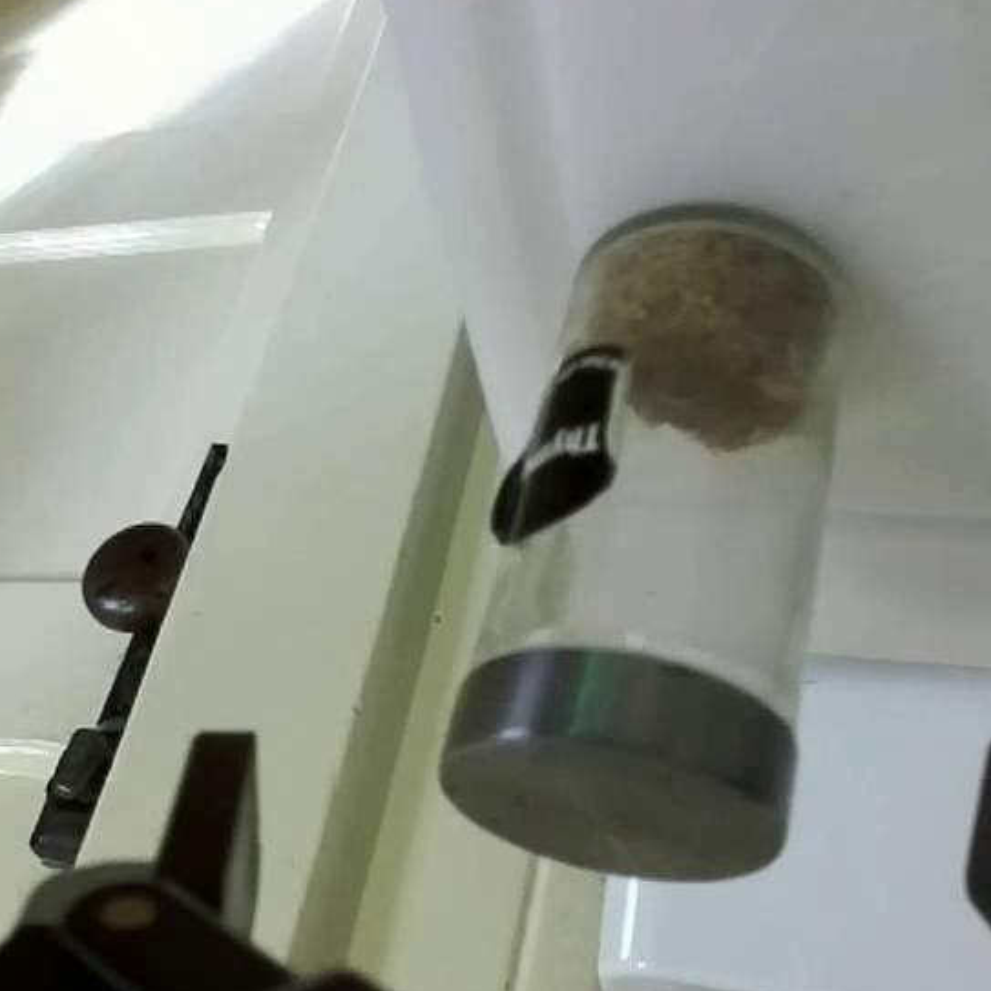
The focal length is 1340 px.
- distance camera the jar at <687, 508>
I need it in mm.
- Its depth is about 176 mm.
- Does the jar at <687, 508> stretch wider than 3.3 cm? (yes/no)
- Yes.
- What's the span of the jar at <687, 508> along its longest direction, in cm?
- around 9.9 cm
